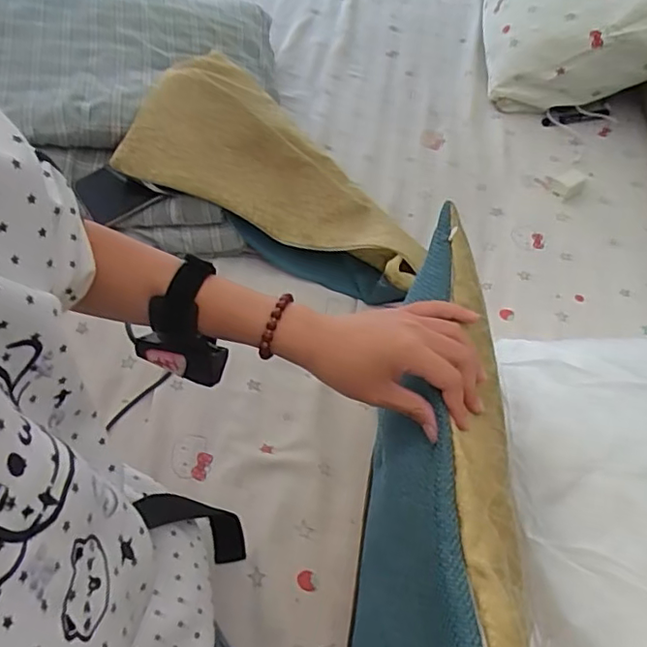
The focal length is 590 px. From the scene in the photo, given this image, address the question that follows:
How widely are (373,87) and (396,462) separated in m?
0.876

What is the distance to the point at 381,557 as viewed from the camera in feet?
1.442

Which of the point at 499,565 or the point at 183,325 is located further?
the point at 183,325

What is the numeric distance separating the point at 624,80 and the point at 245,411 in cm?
88.1

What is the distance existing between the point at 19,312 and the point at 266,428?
0.440 m

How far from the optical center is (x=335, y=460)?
675mm

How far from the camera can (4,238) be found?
27.9 centimetres

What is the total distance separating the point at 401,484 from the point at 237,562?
0.815 ft

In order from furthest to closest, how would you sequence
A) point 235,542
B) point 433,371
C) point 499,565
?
point 235,542, point 433,371, point 499,565

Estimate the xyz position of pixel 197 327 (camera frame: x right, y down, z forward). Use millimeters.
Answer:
(-95, 3, 440)

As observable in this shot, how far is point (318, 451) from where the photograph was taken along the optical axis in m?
0.679

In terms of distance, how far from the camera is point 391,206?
947mm

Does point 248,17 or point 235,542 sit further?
point 248,17

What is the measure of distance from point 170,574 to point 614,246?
0.804 m

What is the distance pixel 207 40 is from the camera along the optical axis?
94.7 cm

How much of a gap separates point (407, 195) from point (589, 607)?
642mm

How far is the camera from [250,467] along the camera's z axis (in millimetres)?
661

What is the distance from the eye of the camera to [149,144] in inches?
30.23

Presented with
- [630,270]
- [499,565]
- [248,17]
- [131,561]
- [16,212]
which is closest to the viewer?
[16,212]

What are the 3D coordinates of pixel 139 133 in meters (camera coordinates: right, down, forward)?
(-0.242, -0.251, 0.772)

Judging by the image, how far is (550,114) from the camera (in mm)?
1094

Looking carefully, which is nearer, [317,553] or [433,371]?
[433,371]

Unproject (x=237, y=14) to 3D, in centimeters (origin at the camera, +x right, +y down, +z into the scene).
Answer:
(-14.9, -53.8, 102.0)
